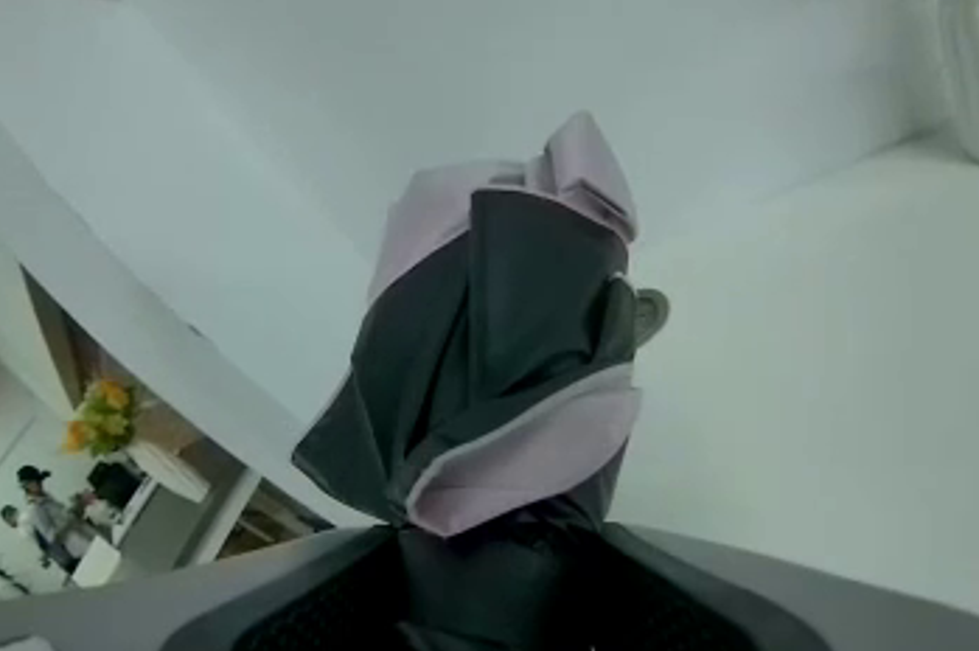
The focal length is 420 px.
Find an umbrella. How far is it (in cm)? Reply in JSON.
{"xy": [492, 346], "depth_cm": 9.9}
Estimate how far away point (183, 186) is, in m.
0.35
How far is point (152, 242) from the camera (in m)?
0.32
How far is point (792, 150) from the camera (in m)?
0.25
